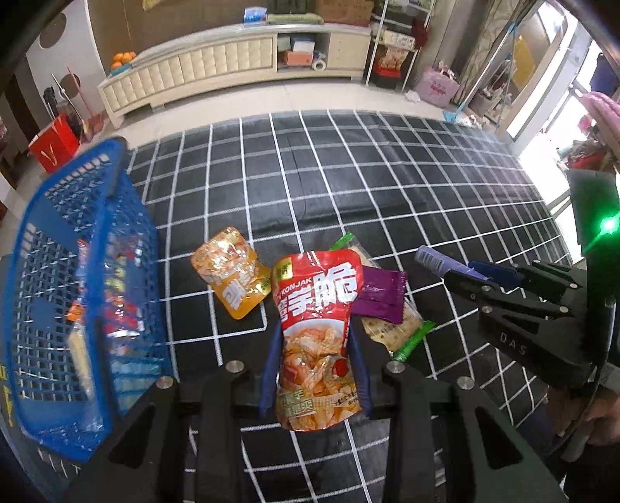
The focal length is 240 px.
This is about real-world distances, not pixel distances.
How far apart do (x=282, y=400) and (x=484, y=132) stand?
0.691 meters

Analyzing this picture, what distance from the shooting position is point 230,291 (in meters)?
0.219

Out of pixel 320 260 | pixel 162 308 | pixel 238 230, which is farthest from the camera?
pixel 238 230

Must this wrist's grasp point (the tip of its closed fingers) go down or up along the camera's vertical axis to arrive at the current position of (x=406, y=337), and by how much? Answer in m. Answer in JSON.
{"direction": "down", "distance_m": 0.041}

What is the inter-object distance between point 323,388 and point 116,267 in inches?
6.18

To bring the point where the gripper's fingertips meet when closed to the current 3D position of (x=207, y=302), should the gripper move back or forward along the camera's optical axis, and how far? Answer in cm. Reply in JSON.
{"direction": "forward", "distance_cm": 8.9}

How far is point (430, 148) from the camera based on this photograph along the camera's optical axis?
1.160 feet

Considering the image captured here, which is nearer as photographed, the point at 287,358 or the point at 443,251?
the point at 287,358

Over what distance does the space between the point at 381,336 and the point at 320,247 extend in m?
0.112

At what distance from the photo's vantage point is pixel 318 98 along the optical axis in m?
1.137

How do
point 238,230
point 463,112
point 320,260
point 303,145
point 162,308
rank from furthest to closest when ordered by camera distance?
point 463,112
point 303,145
point 238,230
point 162,308
point 320,260

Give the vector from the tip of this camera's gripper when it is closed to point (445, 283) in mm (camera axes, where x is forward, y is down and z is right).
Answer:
(44, -15, 109)

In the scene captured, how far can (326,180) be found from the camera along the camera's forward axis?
29.5 cm

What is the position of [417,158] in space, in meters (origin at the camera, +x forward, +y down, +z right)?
(0.336, -0.165, 0.169)

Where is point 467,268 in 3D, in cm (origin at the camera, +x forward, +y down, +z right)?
(16.8, 0.7, 12.8)

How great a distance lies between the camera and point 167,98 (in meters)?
1.007

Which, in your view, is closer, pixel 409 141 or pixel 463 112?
pixel 409 141

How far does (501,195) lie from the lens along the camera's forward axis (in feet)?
1.090

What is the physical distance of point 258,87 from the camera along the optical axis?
116.2 centimetres

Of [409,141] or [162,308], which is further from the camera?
[409,141]

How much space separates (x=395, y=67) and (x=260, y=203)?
5.374ft

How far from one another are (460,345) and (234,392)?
0.828ft

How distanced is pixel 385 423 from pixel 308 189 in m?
0.278

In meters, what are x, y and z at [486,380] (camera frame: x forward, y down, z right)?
(0.201, 0.145, 0.208)

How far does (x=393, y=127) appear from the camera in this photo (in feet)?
1.204

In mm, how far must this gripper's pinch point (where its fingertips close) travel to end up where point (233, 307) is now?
115

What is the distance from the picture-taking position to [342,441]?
0.570 ft
